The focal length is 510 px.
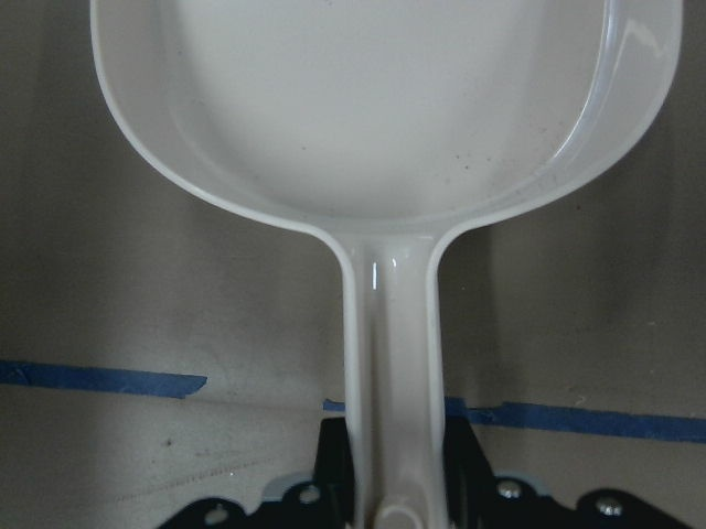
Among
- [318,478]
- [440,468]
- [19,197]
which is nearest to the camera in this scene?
[318,478]

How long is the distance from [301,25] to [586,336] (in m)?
0.19

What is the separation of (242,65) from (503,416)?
0.19m

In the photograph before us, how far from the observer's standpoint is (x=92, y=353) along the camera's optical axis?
0.753 ft

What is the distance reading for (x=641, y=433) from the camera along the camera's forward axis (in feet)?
0.71

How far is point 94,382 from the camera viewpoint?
0.747 feet

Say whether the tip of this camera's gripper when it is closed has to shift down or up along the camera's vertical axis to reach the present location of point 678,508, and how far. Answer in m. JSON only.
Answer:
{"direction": "down", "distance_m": 0.045}

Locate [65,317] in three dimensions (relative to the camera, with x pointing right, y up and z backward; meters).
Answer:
(-0.131, -0.024, -0.232)

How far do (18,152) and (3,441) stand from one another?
0.13 m

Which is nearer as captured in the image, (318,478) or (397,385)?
(318,478)

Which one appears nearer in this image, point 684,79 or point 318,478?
point 318,478

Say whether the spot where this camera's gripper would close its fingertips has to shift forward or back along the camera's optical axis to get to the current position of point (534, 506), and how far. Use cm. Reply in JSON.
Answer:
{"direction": "back", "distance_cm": 5.2}

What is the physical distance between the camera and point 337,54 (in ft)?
0.75

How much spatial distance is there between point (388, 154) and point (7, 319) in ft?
0.62

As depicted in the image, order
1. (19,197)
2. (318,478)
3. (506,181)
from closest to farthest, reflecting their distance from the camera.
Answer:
(318,478) → (506,181) → (19,197)

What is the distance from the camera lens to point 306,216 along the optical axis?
0.709 ft

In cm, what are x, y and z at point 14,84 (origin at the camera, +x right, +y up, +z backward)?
(-16.4, 8.7, -24.5)

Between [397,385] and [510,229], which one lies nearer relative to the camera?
[397,385]

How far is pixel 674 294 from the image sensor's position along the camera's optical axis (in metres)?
0.22

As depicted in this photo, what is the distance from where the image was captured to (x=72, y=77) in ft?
0.80

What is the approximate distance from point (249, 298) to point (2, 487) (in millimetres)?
137

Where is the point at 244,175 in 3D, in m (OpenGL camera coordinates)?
(-0.049, 0.039, -0.225)

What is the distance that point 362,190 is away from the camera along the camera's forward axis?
0.22 meters

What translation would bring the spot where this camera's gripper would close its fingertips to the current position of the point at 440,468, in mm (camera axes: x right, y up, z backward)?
(12, 0, 17)

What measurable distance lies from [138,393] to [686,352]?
23.9cm

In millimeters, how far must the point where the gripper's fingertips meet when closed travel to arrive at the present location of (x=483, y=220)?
78

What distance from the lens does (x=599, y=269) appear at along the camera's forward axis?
0.737 feet
